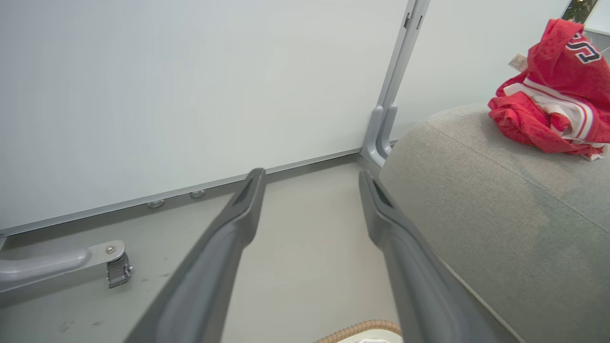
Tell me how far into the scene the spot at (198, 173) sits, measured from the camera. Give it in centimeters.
56.5 centimeters
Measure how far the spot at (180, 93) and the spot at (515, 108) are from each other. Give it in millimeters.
579 millimeters
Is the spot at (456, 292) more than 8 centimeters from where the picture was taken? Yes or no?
no
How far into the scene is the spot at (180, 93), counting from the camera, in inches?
17.5 inches
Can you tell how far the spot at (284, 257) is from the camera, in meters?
0.545 meters
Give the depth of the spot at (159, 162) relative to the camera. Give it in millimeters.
500 millimeters
